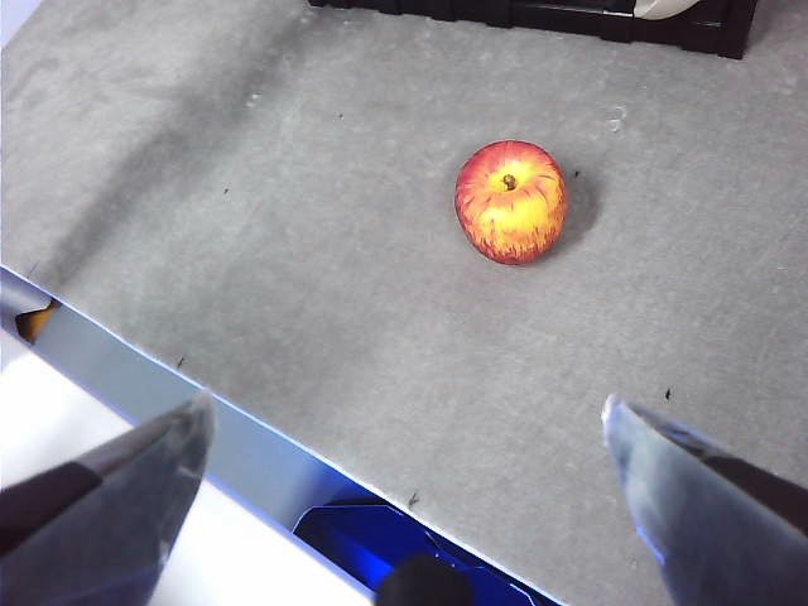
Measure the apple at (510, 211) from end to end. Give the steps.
Real size ~ 7.6 cm
Edges: (510, 140), (510, 263)
Size in the image = 263 - 140 = 123 px
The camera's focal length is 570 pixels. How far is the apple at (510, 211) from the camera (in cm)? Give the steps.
Depth = focal length * real size / size in the image = 570 * 7.6 / 123 = 35.2 cm
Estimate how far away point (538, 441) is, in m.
0.340
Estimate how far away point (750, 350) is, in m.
0.324
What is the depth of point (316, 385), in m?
0.401
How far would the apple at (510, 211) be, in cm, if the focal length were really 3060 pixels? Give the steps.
Depth = focal length * real size / size in the image = 3060 * 7.6 / 123 = 189.1 cm
